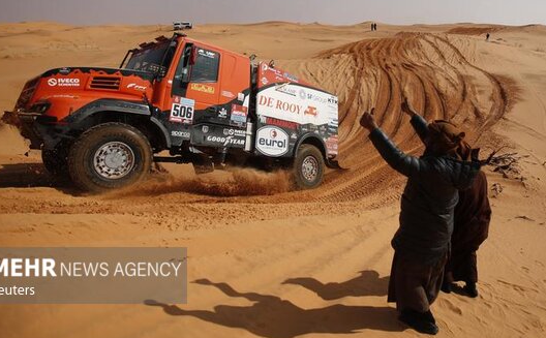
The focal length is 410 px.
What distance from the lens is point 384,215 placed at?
6123 mm

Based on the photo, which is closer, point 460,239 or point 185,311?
point 185,311

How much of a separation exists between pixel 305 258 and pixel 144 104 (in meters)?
3.50

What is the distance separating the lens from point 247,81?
292 inches

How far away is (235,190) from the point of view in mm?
7274

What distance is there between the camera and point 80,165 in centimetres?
570

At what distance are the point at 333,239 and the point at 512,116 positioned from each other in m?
10.6

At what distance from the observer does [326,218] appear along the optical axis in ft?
18.4

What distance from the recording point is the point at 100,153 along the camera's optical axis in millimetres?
5858

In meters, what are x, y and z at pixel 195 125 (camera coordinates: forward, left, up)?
(6.76, 1.26, 0.71)

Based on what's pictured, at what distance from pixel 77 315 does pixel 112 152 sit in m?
3.39

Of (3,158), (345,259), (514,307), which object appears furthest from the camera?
(3,158)

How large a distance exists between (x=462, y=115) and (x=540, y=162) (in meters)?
4.85

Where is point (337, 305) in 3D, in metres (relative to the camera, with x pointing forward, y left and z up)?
(3.61, -0.57, -1.20)

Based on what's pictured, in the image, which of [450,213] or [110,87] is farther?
[110,87]

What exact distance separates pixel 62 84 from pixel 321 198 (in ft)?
14.9

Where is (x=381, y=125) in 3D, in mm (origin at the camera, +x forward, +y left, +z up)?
(13818, -3643, 1465)

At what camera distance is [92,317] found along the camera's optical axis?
9.55 feet

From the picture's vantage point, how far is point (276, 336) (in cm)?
303

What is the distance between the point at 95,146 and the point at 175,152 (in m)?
1.44

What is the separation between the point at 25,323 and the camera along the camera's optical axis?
2.77m

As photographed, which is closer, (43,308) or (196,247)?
(43,308)

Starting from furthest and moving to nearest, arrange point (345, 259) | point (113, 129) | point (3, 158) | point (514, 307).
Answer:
point (3, 158), point (113, 129), point (345, 259), point (514, 307)
